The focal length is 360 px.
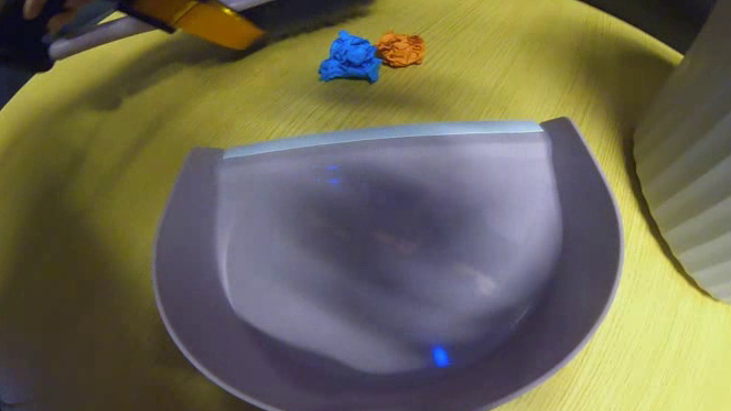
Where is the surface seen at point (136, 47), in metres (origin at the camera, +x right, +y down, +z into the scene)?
(-0.275, -0.226, 0.320)

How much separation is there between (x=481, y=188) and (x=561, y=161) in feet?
0.144

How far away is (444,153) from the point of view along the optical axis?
0.167 meters

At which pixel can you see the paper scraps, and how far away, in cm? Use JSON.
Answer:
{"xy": [369, 54], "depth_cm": 22.6}

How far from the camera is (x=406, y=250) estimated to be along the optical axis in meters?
0.152

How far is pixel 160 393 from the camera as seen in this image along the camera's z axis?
14.4 centimetres

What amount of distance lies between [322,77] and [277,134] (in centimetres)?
6.3

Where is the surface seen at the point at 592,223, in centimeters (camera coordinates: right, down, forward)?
(9.2, 0.6, 12.2)

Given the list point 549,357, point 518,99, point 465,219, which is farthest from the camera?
point 518,99

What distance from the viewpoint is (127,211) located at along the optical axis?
20.4cm

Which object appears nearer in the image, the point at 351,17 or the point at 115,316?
the point at 115,316

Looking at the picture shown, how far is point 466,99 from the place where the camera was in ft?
0.729

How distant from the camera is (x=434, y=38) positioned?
0.261 meters

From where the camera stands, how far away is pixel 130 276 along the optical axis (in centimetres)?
18.1

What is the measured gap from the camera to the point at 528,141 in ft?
0.532

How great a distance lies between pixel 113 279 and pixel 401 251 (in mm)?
183

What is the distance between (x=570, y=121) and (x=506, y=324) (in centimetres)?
11.2

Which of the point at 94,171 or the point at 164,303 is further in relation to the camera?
the point at 94,171
